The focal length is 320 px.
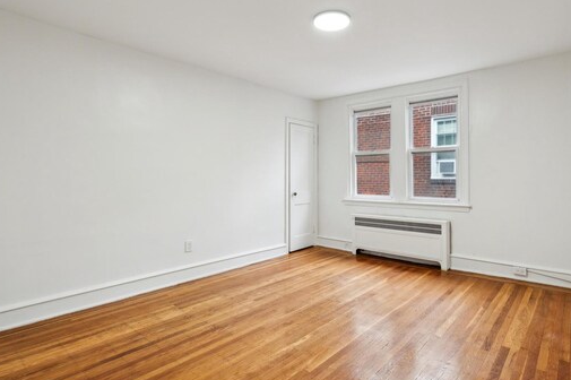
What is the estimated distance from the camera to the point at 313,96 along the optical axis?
5.55 m

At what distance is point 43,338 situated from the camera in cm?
271

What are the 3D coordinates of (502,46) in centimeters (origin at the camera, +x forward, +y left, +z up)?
(323, -231, 152)

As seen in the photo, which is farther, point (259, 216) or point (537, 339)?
point (259, 216)

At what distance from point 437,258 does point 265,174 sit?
2727 mm

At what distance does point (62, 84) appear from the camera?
313 centimetres

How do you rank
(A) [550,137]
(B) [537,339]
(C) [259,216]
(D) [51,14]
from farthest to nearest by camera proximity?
1. (C) [259,216]
2. (A) [550,137]
3. (D) [51,14]
4. (B) [537,339]

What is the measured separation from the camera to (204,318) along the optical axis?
3003mm

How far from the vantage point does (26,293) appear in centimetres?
298

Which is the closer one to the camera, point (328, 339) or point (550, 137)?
point (328, 339)

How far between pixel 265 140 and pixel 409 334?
333 centimetres

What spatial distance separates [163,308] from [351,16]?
321 centimetres

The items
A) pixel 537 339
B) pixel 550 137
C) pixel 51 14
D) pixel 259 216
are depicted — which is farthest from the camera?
pixel 259 216

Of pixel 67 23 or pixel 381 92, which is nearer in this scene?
pixel 67 23

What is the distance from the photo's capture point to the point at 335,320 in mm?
2844

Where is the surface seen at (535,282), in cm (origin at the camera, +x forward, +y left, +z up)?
(358, -293, -108)

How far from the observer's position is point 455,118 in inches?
169

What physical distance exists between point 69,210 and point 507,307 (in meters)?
4.26

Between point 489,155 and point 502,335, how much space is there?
234 cm

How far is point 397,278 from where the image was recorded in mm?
3956

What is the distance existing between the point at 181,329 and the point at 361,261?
284 centimetres

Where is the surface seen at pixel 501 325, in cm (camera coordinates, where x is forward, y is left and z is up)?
(264, -184, -115)

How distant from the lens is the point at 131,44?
3481 millimetres
